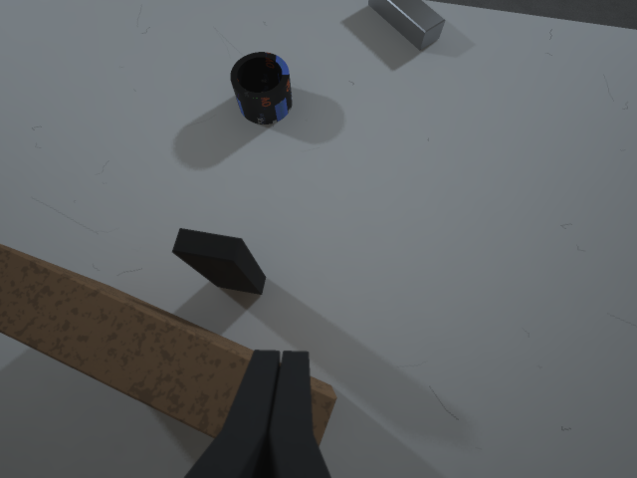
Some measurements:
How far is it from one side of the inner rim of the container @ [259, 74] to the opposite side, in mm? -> approx. 31 millimeters
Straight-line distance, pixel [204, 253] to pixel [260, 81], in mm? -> approx. 169 millimeters
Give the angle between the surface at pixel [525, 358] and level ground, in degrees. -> approx. 0°
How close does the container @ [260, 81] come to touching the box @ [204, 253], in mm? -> approx. 110 millimeters
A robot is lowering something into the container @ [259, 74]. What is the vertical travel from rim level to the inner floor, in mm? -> approx. 23 millimeters
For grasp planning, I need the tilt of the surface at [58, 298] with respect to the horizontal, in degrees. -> approx. 0°
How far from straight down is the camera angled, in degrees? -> approx. 20°
